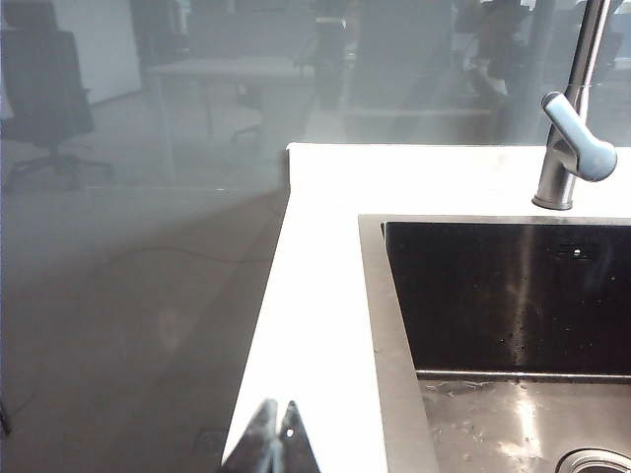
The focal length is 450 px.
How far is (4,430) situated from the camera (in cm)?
86.3

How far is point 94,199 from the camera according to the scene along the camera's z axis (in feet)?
2.172

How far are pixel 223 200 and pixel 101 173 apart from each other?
17.6 centimetres

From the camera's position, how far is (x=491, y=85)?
23.30 inches

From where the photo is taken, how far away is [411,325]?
537 mm

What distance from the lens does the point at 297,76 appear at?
0.592 meters

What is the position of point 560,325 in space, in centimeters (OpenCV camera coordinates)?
(28.1, 10.5, 53.5)

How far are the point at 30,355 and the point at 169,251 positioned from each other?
34.4 cm

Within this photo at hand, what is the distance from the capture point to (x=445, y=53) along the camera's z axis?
57.7cm

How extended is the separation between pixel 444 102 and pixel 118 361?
681 millimetres

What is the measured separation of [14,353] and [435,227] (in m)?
0.761

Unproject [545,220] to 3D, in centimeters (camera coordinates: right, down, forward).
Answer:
(24.7, -2.0, 50.1)

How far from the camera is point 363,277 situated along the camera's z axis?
38.6 cm

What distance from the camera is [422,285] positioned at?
1.694 ft

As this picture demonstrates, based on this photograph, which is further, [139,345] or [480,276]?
[139,345]

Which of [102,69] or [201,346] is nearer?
[102,69]

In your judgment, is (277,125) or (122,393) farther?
(122,393)

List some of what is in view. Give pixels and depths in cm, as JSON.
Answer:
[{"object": "faucet", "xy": [572, 137], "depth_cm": 46.0}]
